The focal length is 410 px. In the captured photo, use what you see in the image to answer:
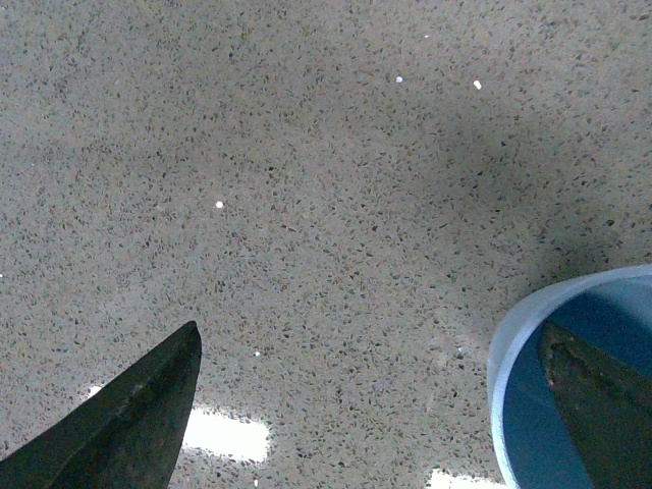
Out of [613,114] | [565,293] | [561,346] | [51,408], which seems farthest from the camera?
[51,408]

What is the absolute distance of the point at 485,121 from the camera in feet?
0.669

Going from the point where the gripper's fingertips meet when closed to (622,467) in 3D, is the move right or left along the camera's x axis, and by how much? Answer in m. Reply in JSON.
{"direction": "right", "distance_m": 0.047}

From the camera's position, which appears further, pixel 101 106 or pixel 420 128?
pixel 101 106

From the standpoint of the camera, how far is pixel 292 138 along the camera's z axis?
22.2 cm

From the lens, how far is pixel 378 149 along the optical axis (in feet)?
0.700

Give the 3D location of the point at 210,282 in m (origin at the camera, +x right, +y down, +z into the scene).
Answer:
(-0.065, 0.018, 0.228)

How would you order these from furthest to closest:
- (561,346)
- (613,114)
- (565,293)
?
(613,114), (565,293), (561,346)

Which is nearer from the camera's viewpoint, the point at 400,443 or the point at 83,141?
the point at 400,443

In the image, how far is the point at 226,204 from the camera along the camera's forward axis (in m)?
0.228

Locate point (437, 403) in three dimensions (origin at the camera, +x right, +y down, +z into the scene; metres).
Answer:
(0.056, 0.077, 0.204)

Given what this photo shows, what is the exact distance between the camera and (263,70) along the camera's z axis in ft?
0.744

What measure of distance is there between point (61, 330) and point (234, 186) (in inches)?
5.52

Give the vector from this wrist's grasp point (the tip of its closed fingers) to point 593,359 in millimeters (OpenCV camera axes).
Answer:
(47, 1, -18)

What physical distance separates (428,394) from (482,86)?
0.159 meters

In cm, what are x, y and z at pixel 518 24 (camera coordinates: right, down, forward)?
(9.7, -11.4, 20.3)

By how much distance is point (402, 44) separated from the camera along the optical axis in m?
0.213

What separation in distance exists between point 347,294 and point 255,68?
0.136 meters

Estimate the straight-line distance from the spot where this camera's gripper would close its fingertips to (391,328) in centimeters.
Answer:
11.2

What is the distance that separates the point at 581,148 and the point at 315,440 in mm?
200

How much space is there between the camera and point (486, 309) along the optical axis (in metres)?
0.201

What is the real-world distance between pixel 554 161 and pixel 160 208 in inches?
8.34

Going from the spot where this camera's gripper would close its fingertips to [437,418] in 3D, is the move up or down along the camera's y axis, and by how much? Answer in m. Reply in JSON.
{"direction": "down", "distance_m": 0.063}

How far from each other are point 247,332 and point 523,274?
0.480 feet

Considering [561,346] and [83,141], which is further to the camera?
[83,141]

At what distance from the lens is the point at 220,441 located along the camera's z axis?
0.226 meters

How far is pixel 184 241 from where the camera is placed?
232mm
